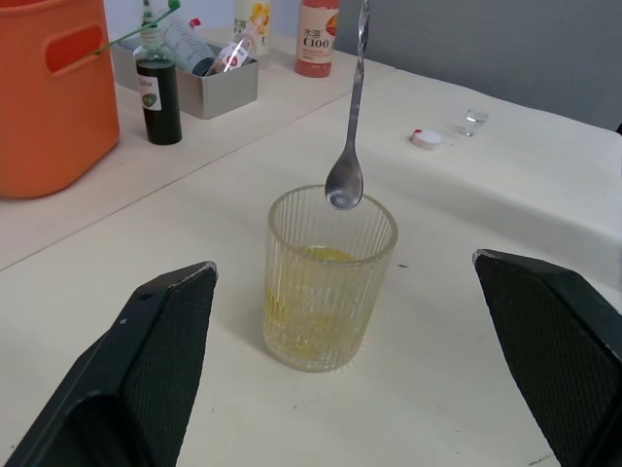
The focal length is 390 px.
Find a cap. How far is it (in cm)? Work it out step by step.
Location: (425, 137)
Edge pixels: (412, 134), (440, 143)
Size in pixels = √((440 - 412)² + (143 - 134)²) = 29 px
Real size ≈ 3.7 cm
Depth = focal length × real size / size in pixels = 390 × 3.7 / 29 = 49.8 cm
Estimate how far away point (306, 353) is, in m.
0.24
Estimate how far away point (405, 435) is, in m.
0.21
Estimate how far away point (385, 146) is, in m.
0.48
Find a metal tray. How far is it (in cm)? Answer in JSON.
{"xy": [210, 87], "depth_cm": 46.6}
